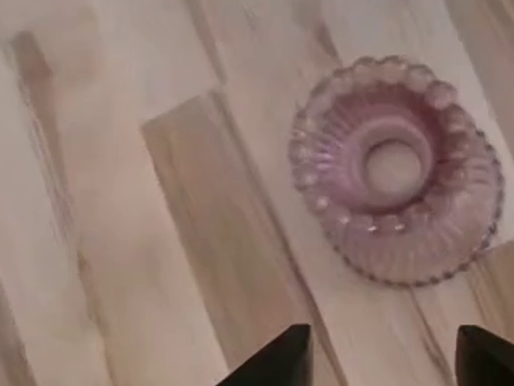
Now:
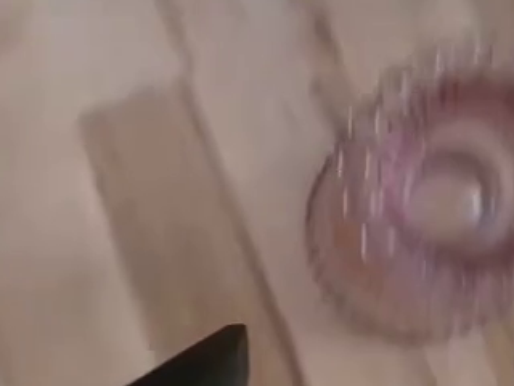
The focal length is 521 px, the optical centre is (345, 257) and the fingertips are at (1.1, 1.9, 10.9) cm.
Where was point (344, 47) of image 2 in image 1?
[341, 52]
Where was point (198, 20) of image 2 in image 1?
[227, 42]
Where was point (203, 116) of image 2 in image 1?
[234, 119]
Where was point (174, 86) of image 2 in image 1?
[211, 96]
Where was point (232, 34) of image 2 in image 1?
[253, 51]
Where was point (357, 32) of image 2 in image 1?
[351, 39]
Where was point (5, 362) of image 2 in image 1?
[102, 317]
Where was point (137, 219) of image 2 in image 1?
[189, 204]
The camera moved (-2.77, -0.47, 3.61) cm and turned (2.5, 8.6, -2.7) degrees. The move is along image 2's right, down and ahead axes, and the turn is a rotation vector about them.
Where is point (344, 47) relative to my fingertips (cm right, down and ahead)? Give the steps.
Match in image 1: (341, 52)
Lens distortion: small
With the camera's turn undone = (341, 52) rotated by (-2.5, -8.6, 2.7) degrees = (272, 74)
Shift in x = 272 − 344 = -72 px
Pixels from centre = 272 − 345 = -73 px
Depth = (focal length × move right − pixels from centre × move ahead) / shift = (521 × (-2.77) − (-73) × 3.61) / (-72) = (-1443.17 − (-263.53)) / (-72) = -1179.64 / (-72) = 16.4 cm
Right of the camera = (x − centre x) × depth / focal length = (344 − 345) × 16.4 / 521 = 0.0 cm
Down from the camera = (y − centre y) × depth / focal length = (47 − 257) × 16.4 / 521 = -6.6 cm
From the fingertips = (right, down, depth) − fingertips = (0.0, -6.6, 16.4) − (1.1, 1.9, 10.9) = (-1.1, -8.5, 5.5) cm
Is that point where the fingertips would close? no
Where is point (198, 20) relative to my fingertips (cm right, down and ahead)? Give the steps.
Match in image 1: (227, 42)
Lens distortion: small
With the camera's turn undone = (227, 42) rotated by (-2.5, -8.6, 2.7) degrees = (154, 52)
Shift in x = 154 − 198 = -44 px
Pixels from centre = 154 − 345 = -191 px
Depth = (focal length × move right − pixels from centre × move ahead) / shift = (521 × (-2.77) − (-191) × 3.61) / (-44) = (-1443.17 − (-689.51)) / (-44) = -753.66 / (-44) = 17.1 cm
Right of the camera = (x − centre x) × depth / focal length = (198 − 345) × 17.1 / 521 = -4.8 cm
Down from the camera = (y − centre y) × depth / focal length = (20 − 257) × 17.1 / 521 = -7.8 cm
From the fingertips = (right, down, depth) − fingertips = (-4.8, -7.8, 17.1) − (1.1, 1.9, 10.9) = (-5.9, -9.7, 6.2) cm
Is that point where the fingertips would close? no
